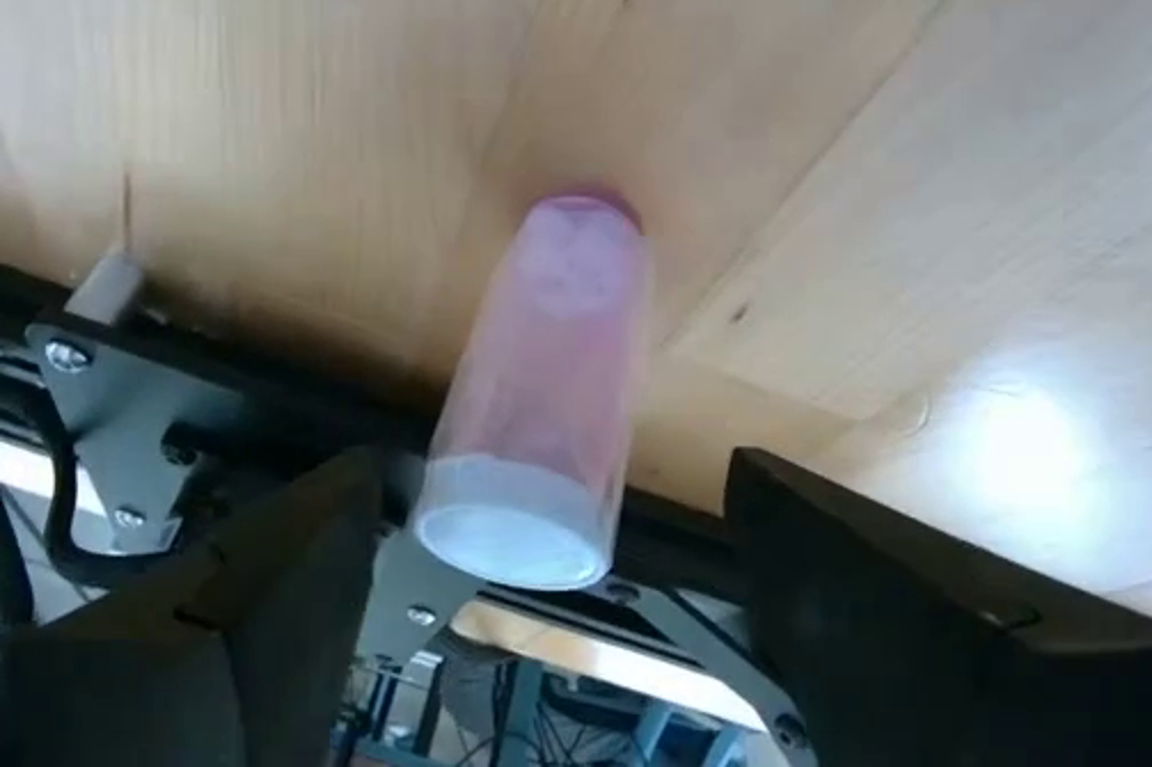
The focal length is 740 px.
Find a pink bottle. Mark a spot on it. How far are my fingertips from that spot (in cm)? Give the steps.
Where the fingertips would meet: pixel (551, 491), depth ≈ 11.0 cm
Pink bottle: pixel (541, 390), depth ≈ 10.1 cm
Forward = object depth - fingertip depth = 10.1 - 11.0 = -0.9 cm
Right of the fingertips ≈ -0.2 cm
Down from the fingertips ≈ -1.5 cm
Straight-line distance = √(forward² + right² + down²) = √((-0.9)² + (-0.2)² + (-1.5)²) = 1.8 cm
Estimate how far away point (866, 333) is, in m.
0.137
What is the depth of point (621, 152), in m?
0.119
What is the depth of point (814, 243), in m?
0.124
